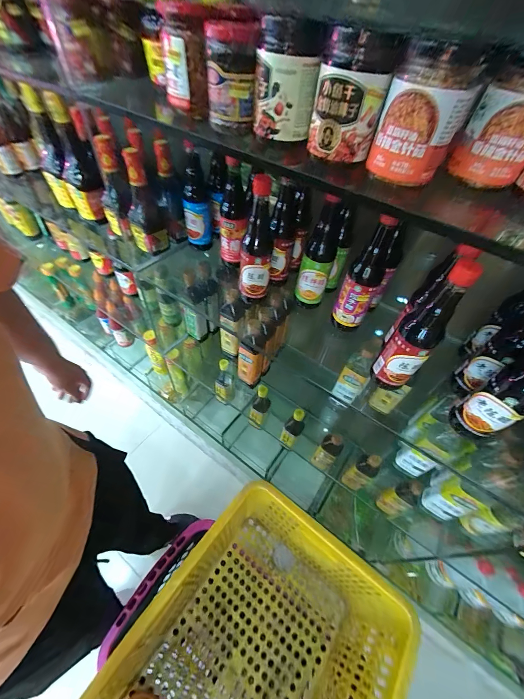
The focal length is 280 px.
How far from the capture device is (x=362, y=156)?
11.55 inches

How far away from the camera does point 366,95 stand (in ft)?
0.84

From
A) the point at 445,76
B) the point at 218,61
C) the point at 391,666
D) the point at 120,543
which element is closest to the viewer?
the point at 445,76

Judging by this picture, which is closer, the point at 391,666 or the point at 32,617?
the point at 32,617

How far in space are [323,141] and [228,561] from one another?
89.8 cm

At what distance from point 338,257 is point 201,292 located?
399 mm

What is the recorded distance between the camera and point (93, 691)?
0.40 m

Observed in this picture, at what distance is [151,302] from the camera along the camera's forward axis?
0.93m

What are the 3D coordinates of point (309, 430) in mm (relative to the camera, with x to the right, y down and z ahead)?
(193, 331, 1159)

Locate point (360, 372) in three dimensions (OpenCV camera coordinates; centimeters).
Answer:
(24.3, 5.7, 70.6)

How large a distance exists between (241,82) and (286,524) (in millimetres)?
751

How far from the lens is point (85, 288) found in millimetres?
1290

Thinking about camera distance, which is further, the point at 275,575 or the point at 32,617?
the point at 275,575

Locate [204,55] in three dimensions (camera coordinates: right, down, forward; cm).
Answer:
(-6.2, -31.6, 30.6)

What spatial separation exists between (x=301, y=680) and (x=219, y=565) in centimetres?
28.3

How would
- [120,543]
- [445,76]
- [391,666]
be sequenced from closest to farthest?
1. [445,76]
2. [391,666]
3. [120,543]

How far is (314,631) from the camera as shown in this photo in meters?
0.68

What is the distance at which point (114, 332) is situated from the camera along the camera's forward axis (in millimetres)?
1202

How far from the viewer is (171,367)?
101.2cm

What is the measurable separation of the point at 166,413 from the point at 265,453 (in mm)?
513

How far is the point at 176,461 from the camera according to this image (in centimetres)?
144.9

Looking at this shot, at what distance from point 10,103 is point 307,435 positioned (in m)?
1.45
